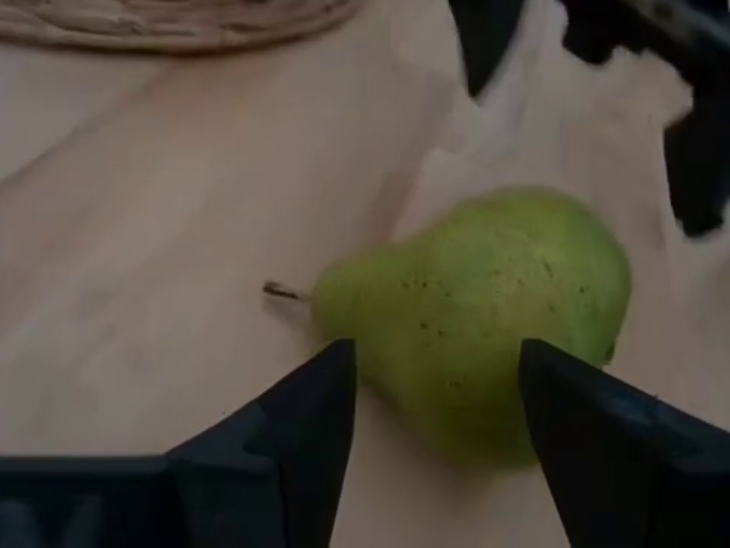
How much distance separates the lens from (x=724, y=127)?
160 millimetres

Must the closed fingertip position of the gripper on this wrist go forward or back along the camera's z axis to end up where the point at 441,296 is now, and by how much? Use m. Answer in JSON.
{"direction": "forward", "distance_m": 0.021}

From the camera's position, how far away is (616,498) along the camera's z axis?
2.59 inches

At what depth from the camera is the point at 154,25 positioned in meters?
0.265

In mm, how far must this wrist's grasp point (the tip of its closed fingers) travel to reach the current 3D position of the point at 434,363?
19

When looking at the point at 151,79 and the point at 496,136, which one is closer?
the point at 151,79

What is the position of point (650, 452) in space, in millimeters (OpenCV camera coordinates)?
(36, 22, 58)

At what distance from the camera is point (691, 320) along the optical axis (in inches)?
9.79

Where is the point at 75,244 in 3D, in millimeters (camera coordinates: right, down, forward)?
(-104, -11, 184)

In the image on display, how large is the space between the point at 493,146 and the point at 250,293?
0.182m

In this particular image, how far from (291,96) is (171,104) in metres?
0.062

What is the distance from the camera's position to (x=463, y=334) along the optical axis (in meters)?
0.124

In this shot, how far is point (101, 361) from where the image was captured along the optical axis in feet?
0.529

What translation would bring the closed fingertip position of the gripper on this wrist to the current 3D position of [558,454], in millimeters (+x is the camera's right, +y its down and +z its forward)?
(16, 11, -25)

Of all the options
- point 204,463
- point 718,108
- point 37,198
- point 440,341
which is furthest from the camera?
point 37,198

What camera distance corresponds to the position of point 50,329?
16.4cm

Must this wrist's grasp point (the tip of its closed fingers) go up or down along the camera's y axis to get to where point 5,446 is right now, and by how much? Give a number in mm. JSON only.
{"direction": "down", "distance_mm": 27}

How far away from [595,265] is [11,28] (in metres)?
0.278

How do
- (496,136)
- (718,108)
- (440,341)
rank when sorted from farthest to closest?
(496,136), (718,108), (440,341)

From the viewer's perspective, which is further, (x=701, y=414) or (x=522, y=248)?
(x=701, y=414)

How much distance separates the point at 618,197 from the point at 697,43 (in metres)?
0.137

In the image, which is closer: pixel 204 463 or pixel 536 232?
pixel 204 463

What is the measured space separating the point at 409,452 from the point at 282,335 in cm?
6.2

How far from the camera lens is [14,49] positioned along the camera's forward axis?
0.238 meters

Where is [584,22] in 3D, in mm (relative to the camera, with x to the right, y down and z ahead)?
(88, -101, 190)

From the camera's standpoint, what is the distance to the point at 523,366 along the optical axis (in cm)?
10.1

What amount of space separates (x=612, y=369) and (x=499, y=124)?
173 millimetres
